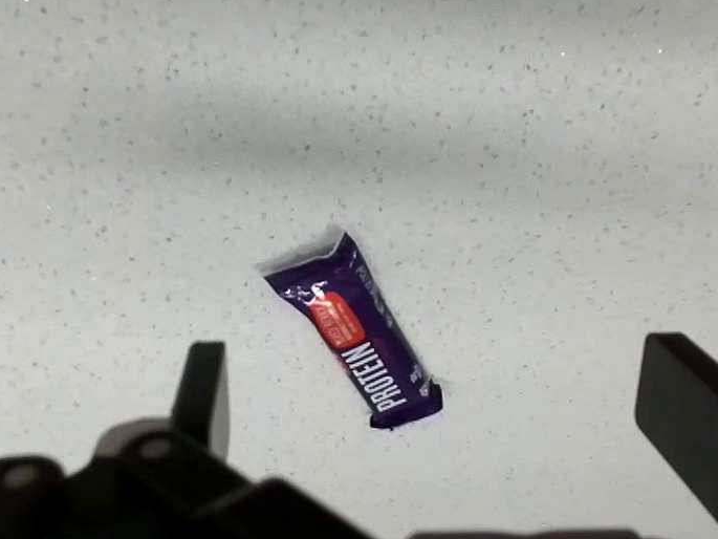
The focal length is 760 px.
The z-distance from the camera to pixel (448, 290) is 427 mm.
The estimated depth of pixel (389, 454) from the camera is 502 mm.
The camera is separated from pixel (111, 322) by 391 mm.
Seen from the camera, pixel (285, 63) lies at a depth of 329 mm.
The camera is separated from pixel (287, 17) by 317 mm.
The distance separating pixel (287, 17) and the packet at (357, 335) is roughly 169 mm.
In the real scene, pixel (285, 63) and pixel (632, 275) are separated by 239 mm, point to point.
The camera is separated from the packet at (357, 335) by 408 mm.
